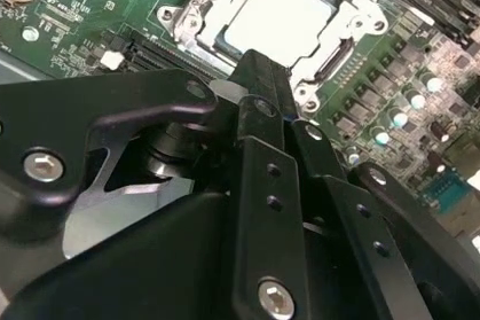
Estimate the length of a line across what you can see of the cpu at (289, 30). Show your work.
Real size ≈ 4.3 cm
Opposite edges: (246, 1), (314, 48)
Size in the image = √((314 - 246)² + (48 - 1)²) = 83 px
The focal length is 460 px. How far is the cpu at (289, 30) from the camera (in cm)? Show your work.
Depth = focal length · real size / size in the image = 460 · 4.3 / 83 = 23.8 cm
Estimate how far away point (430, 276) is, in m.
0.102
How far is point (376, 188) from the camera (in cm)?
11.7
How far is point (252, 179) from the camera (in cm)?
9.0
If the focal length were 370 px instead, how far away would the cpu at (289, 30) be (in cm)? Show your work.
Depth = focal length · real size / size in the image = 370 · 4.3 / 83 = 19.2 cm
